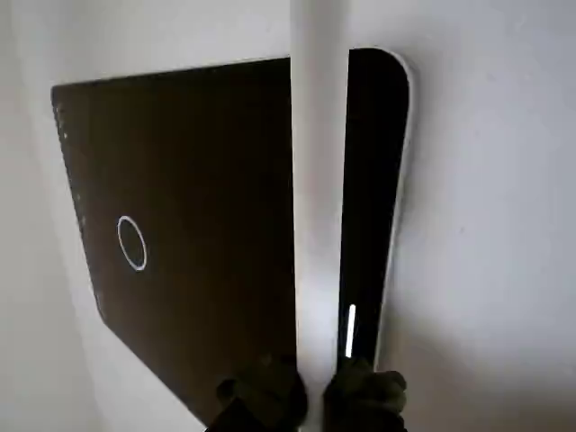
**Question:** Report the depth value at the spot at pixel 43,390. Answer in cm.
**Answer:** Seen from the camera, the spot at pixel 43,390 lies at a depth of 38.8 cm.

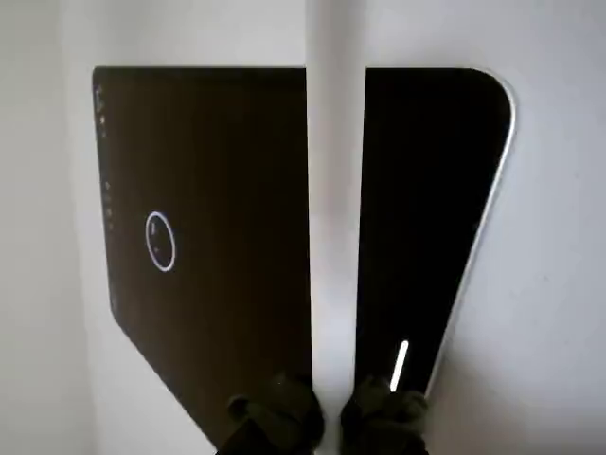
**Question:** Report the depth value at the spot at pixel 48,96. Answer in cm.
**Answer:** Seen from the camera, the spot at pixel 48,96 lies at a depth of 30.2 cm.

